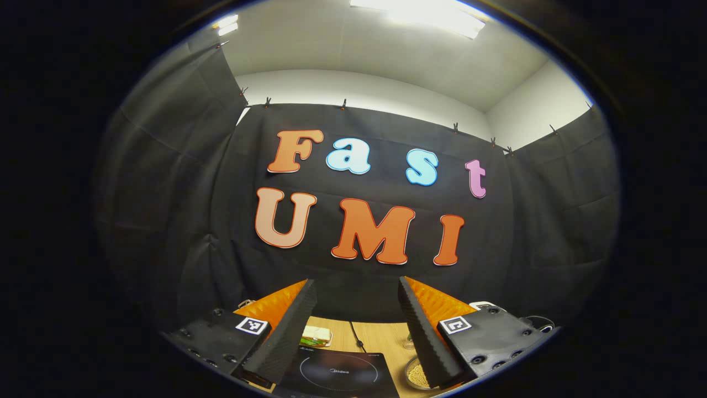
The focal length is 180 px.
Question: If I'm looking through this camera, how far away is the spot at pixel (223, 185)? I need it in inches.
Answer: 31.9in.

Question: Is the spot at pixel (441, 260) further back in the scene than the spot at pixel (394, 171)?
Answer: No.

Question: How far from the camera would you say the spot at pixel (402, 97) is? I need it in inches.
Answer: 83.4in.

Question: closer one? the spot at pixel (367, 89) / the spot at pixel (445, 241)
Answer: The spot at pixel (445, 241).

Question: Say the depth of the spot at pixel (415, 209). I need it in inches.
Answer: 31.7in.

